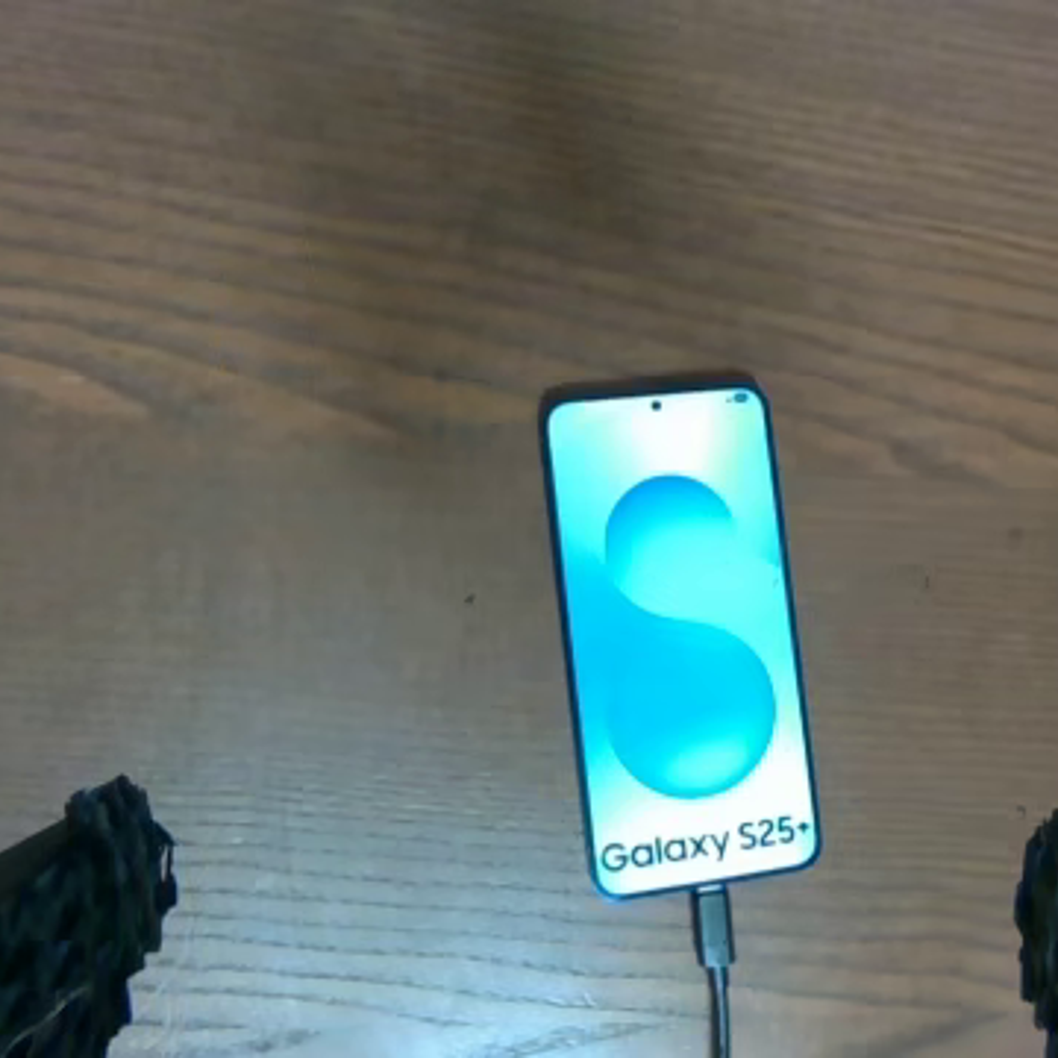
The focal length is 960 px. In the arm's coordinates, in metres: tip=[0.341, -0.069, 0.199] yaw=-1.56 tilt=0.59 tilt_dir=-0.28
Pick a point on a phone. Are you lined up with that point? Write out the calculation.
Phone: at (653, 442)
Where the gripper would land: (462, 710)
Offset right in the picture ~ 0.058 m
Offset up in the picture ~ 0.084 m
Picture right, in the arm's axes = (cos(yaw), sin(yaw)) = (cos(-1.56), sin(-1.56)) = (0.011, -1.000)
Picture up, in the arm's axes = (-sin(yaw), cos(yaw)) = (1.000, 0.011)
Move = offset right * picture right + offset up * picture up = 0.058 * (0.011, -1.000) + 0.084 * (1.000, 0.011) = (0.085, -0.057) m
New position = tip + move = (0.341, -0.069) + (0.085, -0.057) = (0.426, -0.126) m
Length of the move = sqrt(0.085**2 + (-0.057)**2) = 0.102 m
Lined up (within 0.02 m)? 0.102 >= 0.02, so no
